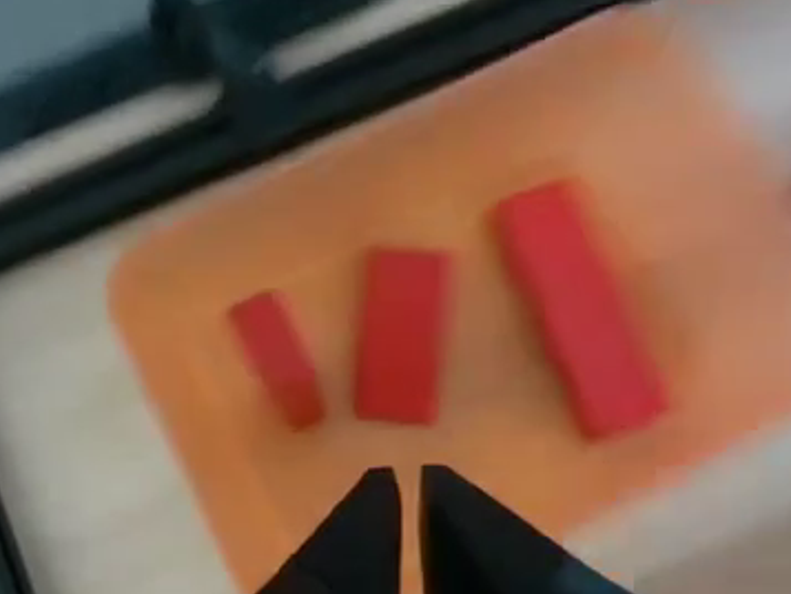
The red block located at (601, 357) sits 24.5 cm from the camera.
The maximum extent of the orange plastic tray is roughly 24.9 cm.
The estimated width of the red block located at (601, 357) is 2.9 cm.
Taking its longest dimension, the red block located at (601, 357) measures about 9.1 cm.
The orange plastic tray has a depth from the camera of 25.9 cm.
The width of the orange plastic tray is 15.1 cm.
